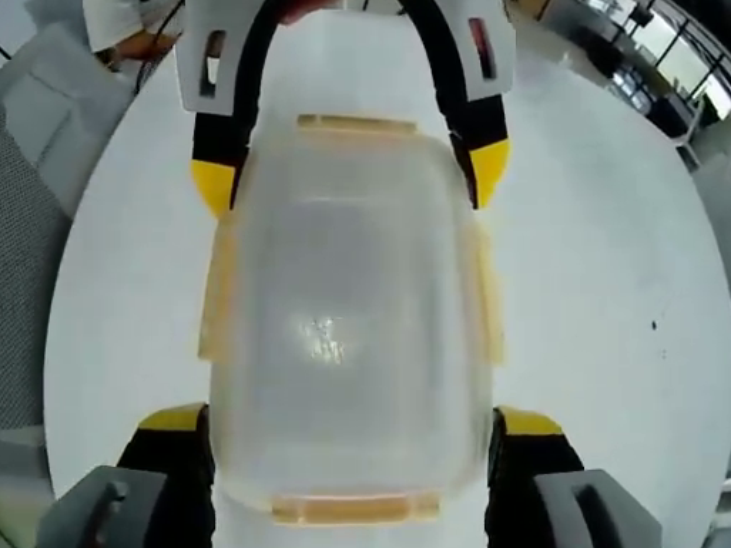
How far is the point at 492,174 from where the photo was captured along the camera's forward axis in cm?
12.8

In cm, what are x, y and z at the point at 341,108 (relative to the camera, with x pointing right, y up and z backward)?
(-2.0, 15.2, -24.7)

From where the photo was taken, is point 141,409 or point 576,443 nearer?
point 141,409

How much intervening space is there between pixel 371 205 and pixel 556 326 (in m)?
0.17

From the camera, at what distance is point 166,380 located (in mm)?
152

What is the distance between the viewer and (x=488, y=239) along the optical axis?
8.57 inches

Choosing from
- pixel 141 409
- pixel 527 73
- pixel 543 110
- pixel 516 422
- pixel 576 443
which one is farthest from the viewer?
pixel 527 73

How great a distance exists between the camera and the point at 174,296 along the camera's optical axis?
17.1 centimetres

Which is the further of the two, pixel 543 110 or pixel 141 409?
pixel 543 110

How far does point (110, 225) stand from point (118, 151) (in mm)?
92

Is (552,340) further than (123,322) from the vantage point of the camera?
Yes

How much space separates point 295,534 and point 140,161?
319mm

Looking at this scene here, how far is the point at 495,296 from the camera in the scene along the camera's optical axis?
0.20m

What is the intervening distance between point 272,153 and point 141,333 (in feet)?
0.53

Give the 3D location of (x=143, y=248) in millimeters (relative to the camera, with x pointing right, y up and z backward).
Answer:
(-163, 20, -178)

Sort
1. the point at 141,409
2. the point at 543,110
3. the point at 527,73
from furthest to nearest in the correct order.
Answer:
the point at 527,73, the point at 543,110, the point at 141,409

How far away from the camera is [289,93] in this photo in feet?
0.81

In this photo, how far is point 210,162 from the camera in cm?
10.9

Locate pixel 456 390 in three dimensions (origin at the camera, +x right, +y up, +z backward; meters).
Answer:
(0.056, -0.070, -0.168)

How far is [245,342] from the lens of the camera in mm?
164

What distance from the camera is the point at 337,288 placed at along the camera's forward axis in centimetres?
19.0

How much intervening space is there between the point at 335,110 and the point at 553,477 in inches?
11.50

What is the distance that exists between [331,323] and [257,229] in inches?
3.01
